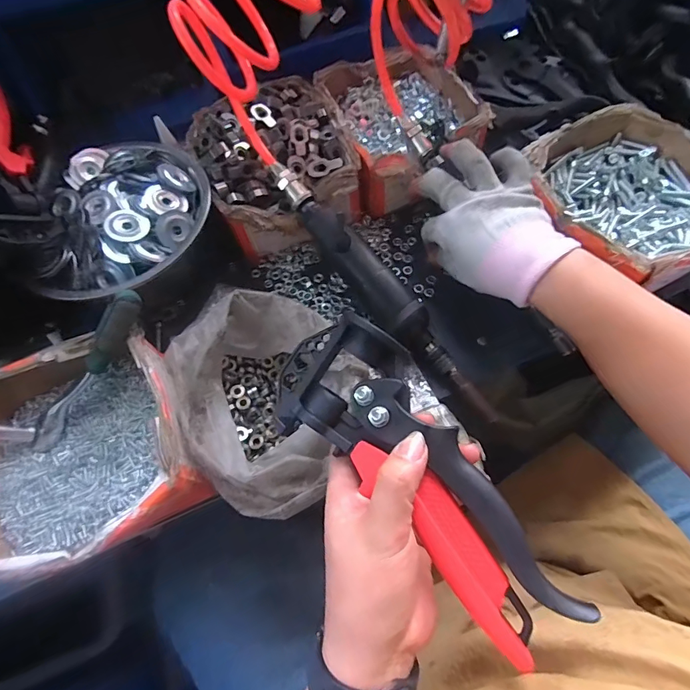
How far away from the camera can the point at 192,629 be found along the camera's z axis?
398 mm

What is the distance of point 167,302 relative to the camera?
0.417 metres

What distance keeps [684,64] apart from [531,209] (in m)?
0.355

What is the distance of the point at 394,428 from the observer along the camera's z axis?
24.1 cm

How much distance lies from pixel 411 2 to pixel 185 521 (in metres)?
0.525

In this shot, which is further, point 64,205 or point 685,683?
point 64,205

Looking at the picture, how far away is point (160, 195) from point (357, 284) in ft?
0.644

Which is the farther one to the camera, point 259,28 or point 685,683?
point 259,28

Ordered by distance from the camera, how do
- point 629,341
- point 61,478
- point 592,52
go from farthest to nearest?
point 592,52, point 61,478, point 629,341

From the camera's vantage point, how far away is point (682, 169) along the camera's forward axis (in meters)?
0.394

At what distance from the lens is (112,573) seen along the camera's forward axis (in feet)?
2.216

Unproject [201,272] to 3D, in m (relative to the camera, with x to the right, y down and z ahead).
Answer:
(-0.147, -0.075, 0.434)

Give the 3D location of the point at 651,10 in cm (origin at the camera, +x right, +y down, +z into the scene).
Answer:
(36.6, -39.8, 50.4)

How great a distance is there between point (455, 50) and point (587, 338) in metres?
0.259

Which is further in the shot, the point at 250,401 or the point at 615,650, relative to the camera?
the point at 250,401

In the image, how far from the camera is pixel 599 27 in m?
0.503

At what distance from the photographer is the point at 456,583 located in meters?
0.223

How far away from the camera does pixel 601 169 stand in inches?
16.05

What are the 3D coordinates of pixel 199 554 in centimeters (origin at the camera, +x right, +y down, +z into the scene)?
(-14.3, 20.5, 41.4)

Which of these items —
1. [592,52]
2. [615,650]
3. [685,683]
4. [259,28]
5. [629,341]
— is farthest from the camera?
[592,52]

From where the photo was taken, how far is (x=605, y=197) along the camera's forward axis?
0.402m

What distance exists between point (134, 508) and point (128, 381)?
0.121 metres

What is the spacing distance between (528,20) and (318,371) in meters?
0.577
